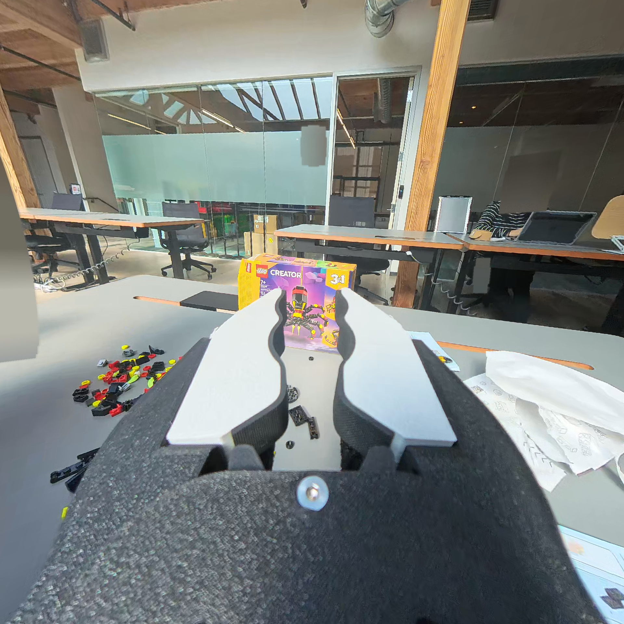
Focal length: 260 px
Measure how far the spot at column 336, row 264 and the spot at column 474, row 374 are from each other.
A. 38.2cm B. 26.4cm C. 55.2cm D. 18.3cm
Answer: B
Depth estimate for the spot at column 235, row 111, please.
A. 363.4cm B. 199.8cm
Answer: A
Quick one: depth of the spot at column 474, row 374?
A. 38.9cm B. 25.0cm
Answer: A
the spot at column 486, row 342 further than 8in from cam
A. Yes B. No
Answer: A
